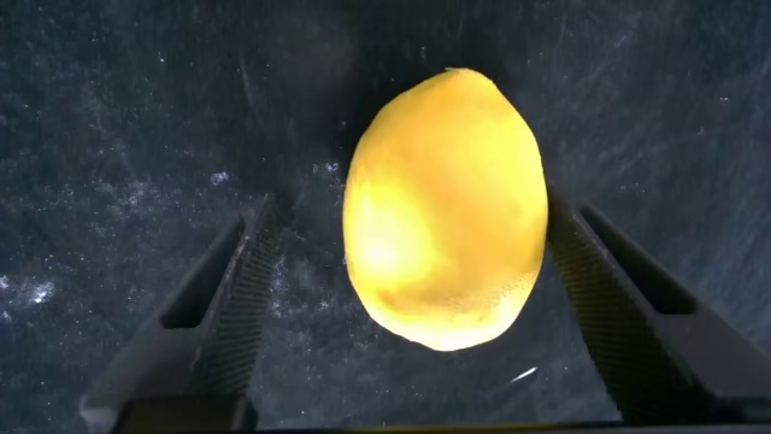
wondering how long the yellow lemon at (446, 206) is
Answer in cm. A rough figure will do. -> 8
